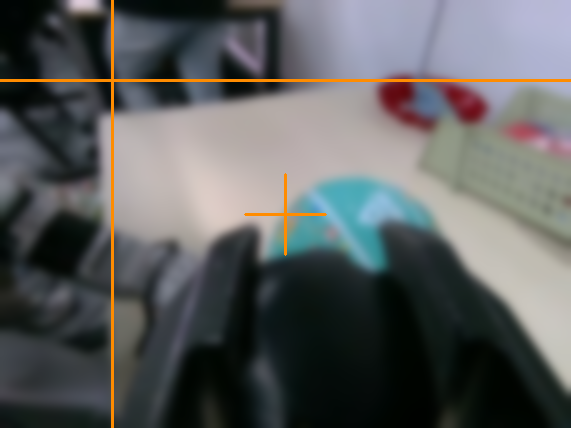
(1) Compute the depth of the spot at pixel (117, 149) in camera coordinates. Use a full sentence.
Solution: The spot at pixel (117, 149) has a depth from the camera of 647mm.
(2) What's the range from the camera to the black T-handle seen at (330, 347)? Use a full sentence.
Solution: The range from the camera to the black T-handle seen at (330, 347) is 65mm.
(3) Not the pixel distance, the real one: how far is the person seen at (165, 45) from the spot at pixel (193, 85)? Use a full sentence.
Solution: Measured in 3D, the distance from the person seen at (165, 45) to the spot at pixel (193, 85) is 191mm.
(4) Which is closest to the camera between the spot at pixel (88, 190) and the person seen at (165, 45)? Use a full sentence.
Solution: Weighing the spot at pixel (88, 190) against the person seen at (165, 45) for camera distance, the nearer is the person seen at (165, 45).
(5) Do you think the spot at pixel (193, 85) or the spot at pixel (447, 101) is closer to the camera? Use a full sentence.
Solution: The spot at pixel (193, 85) and the spot at pixel (447, 101) differ in depth, and the closer of them is the spot at pixel (447, 101).
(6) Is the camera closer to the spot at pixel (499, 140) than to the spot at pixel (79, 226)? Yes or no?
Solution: No.
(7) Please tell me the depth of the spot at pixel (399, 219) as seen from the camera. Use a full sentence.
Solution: Along the camera's viewing axis, the spot at pixel (399, 219) is 272mm out.
